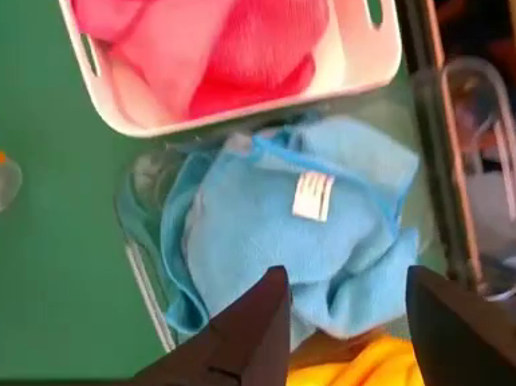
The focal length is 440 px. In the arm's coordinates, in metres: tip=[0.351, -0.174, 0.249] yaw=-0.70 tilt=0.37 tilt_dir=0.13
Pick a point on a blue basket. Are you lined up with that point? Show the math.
Blue basket: at (278, 253)
Going straight down, the gripper lands at: (257, 229)
Offset right in the picture ~ 0.011 m
Offset up in the picture ~ -0.015 m
Picture right, in the arm's axes = (cos(yaw), sin(yaw)) = (cos(-0.70), sin(-0.70)) = (0.765, -0.644)
Picture up, in the arm's axes = (-sin(yaw), cos(yaw)) = (0.644, 0.765)
Move = offset right * picture right + offset up * picture up = 0.011 * (0.765, -0.644) + (-0.015) * (0.644, 0.765) = (-0.001, -0.019) m
Target = tip + move = (0.351, -0.174) + (-0.001, -0.019) = (0.350, -0.193) m
Length of the move = sqrt((-0.001)**2 + (-0.019)**2) = 0.019 m
Lined up (within 0.02 m)? 0.019 < 0.02, so yes
